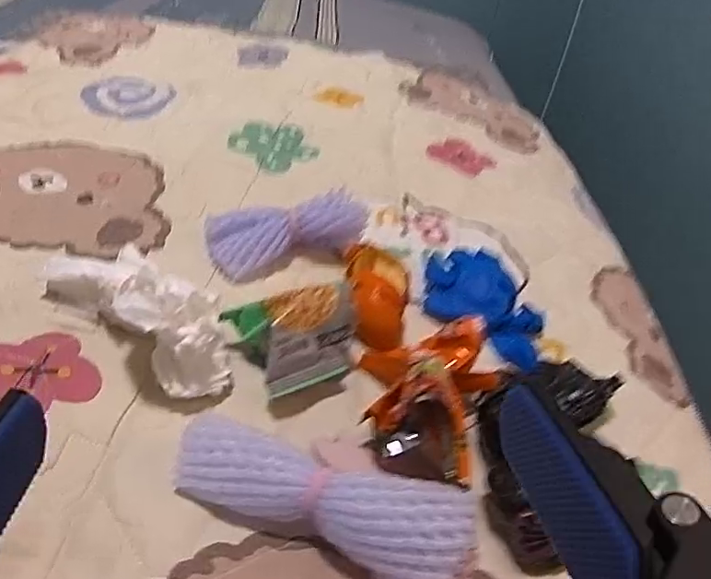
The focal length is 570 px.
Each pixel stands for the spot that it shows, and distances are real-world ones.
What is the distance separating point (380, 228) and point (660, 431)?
0.30 metres

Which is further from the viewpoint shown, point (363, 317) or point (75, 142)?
point (75, 142)

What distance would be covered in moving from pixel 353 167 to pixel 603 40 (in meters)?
1.26

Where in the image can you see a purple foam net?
(327, 496)

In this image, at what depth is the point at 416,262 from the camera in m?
0.49

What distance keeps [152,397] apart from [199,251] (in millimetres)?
155

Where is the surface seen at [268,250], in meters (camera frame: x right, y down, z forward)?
(-0.066, -0.030, 0.429)

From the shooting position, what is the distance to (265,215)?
44.0 cm

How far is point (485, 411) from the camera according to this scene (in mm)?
337

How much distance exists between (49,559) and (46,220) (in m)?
0.29

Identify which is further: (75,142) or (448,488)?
(75,142)

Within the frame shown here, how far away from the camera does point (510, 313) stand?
1.444 feet

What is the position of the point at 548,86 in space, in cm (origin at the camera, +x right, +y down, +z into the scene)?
(68.4, -67.4, 178.4)

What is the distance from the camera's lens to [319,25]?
1.18m

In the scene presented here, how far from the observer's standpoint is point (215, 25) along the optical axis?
1053 mm

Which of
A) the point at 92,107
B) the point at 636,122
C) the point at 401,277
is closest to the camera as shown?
the point at 401,277

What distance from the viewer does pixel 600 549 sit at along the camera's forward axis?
7.9cm

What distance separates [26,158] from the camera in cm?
47.1
